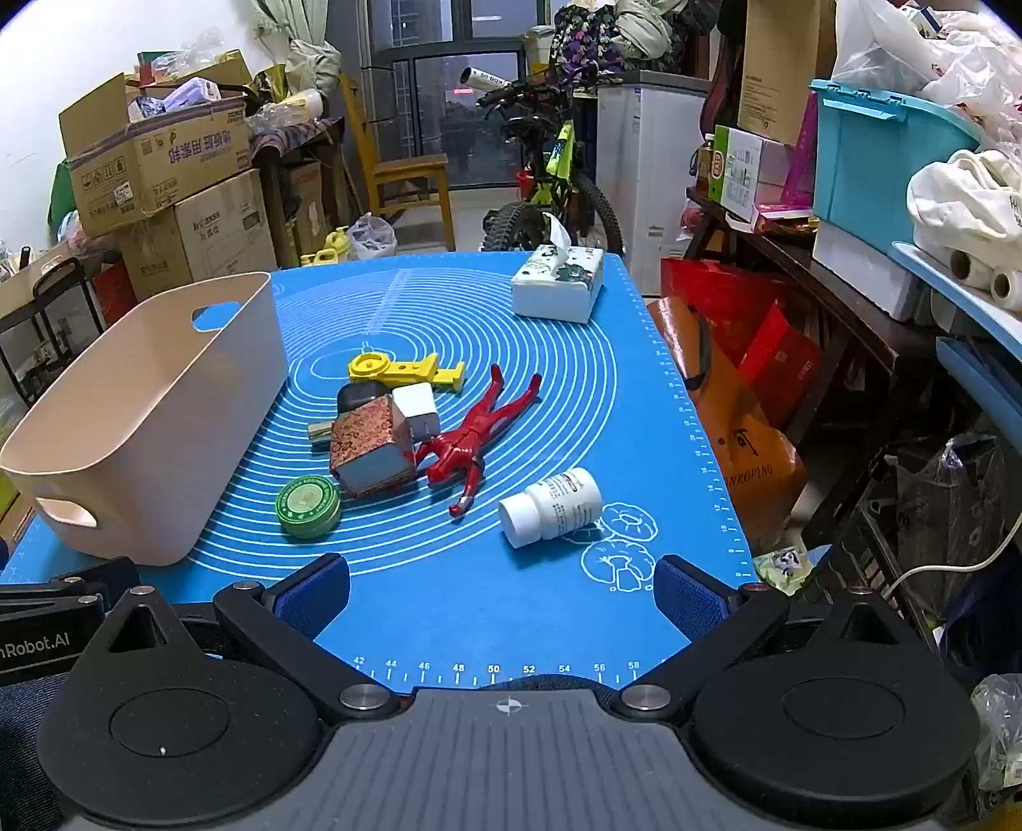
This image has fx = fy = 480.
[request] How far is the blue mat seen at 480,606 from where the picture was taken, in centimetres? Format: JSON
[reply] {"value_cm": 27.7}
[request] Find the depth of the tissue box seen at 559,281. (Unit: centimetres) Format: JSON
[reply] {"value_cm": 50.8}
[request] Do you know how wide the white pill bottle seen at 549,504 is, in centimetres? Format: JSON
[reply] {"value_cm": 3.8}
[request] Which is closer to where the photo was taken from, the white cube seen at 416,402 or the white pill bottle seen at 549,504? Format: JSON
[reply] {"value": "white pill bottle"}
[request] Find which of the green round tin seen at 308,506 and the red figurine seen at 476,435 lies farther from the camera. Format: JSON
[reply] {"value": "red figurine"}
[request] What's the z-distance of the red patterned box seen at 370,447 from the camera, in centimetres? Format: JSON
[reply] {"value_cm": 32.0}
